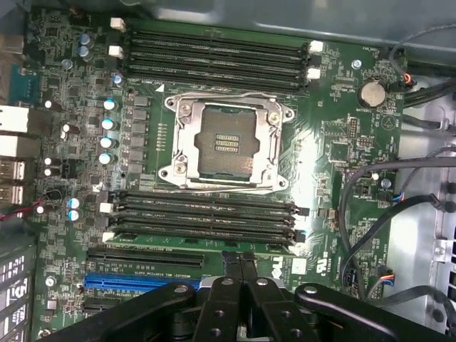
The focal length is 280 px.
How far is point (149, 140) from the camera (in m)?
0.222
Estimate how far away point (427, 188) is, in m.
0.251
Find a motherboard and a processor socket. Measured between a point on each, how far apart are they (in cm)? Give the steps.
Motherboard: at (198, 142), depth ~ 22.0 cm
Processor socket: at (226, 135), depth ~ 22.2 cm
Offset in the image plane ~ 2.3 cm
Depth offset = 22.2 - 22.0 = 0.2 cm
Distance = sqrt(offset in the image plane**2 + depth offset**2) = sqrt(2.3**2 + 0.2**2) = 2.3 cm
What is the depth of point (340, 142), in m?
0.230
